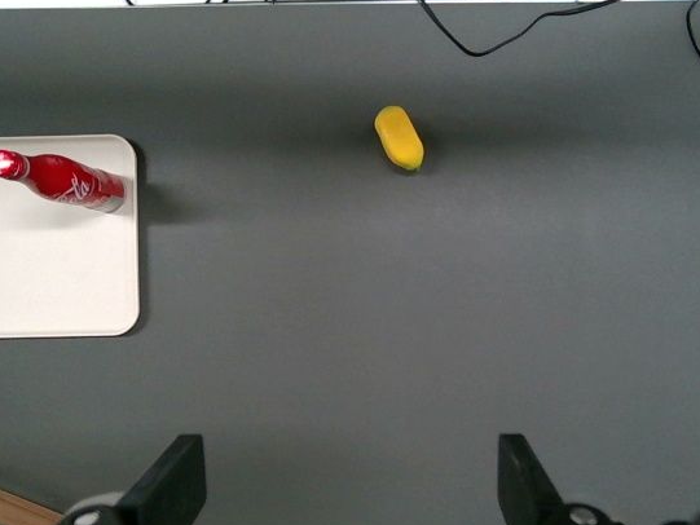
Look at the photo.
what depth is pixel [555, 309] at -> About 648 mm.
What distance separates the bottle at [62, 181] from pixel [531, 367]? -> About 608 mm.
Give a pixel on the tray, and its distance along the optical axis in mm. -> [35, 273], 686 mm
